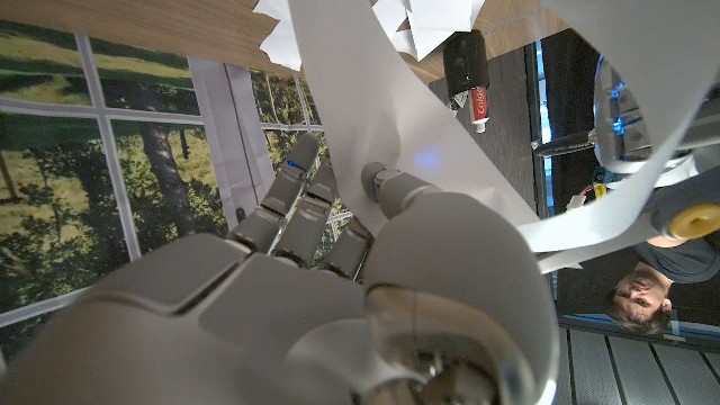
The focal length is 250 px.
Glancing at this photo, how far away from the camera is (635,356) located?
5.085ft

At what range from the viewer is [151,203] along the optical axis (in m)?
0.348

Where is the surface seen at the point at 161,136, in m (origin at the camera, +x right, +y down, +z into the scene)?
(-0.293, -0.099, 0.361)

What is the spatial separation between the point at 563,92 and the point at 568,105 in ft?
0.262

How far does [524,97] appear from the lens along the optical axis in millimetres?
1682

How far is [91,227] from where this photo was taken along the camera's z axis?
304 mm

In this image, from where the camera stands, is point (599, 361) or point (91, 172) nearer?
point (91, 172)

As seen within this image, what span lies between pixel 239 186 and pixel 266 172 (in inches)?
2.22

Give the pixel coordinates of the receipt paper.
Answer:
(371, 101)

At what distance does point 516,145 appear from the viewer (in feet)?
5.644

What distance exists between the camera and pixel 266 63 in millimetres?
472

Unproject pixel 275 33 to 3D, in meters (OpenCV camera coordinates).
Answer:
(-0.136, -0.251, 0.382)

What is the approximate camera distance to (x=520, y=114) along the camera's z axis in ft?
5.560

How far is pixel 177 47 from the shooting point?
1.214 ft

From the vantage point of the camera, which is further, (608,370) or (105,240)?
(608,370)

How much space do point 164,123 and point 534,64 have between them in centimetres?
203.7

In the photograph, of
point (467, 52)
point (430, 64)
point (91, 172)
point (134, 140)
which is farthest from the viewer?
point (430, 64)

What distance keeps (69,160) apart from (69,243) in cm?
8.9
